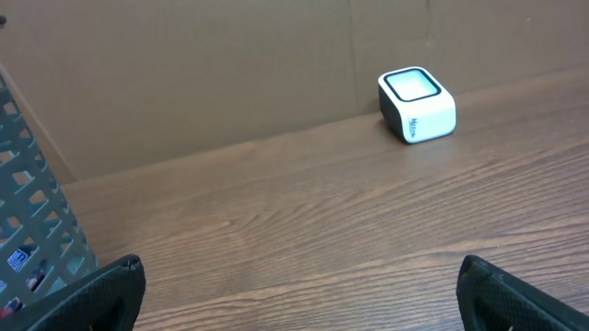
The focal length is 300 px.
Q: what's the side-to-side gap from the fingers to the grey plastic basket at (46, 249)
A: left 20.4 centimetres
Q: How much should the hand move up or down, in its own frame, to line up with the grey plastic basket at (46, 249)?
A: down 9.6 centimetres
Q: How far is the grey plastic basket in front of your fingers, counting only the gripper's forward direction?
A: 11.7 centimetres
